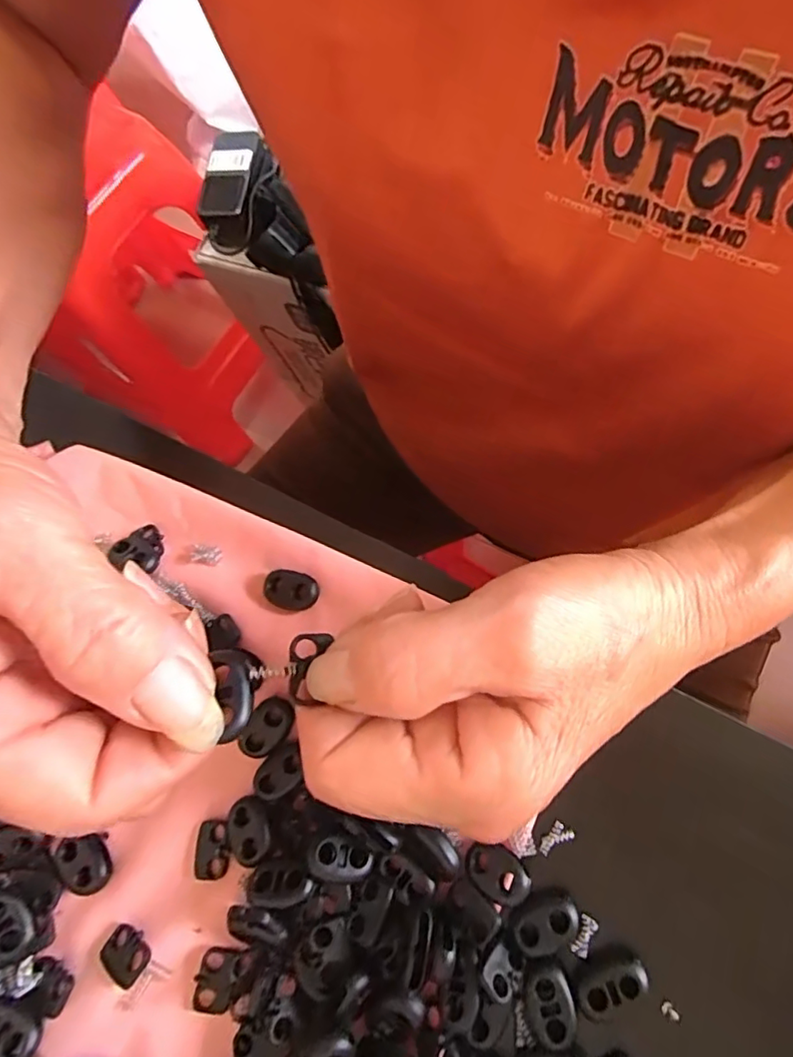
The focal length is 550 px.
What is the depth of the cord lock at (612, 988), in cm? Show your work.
Edges: (575, 987), (648, 987)
True size ≈ 2.2 cm
Size in pixels = 648 − 575 = 73 px
Depth = focal length × true size / size in pixels = 550 × 2.2 / 73 = 16.6 cm
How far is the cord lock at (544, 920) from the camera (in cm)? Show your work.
Edges: (544, 889), (544, 957)
True size ≈ 2.1 cm
Size in pixels = 957 − 889 = 68 px
Depth = focal length × true size / size in pixels = 550 × 2.1 / 68 = 17.0 cm
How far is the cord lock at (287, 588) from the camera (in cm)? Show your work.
Edges: (262, 591), (319, 591)
True size ≈ 2.2 cm
Size in pixels = 319 − 262 = 57 px
Depth = focal length × true size / size in pixels = 550 × 2.2 / 57 = 21.2 cm
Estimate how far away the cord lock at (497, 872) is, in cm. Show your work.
Edges: (471, 847), (524, 900)
True size ≈ 2.4 cm
Size in pixels = √((524 − 471)² + (900 − 847)²) = 75 px
Depth = focal length × true size / size in pixels = 550 × 2.4 / 75 = 17.6 cm
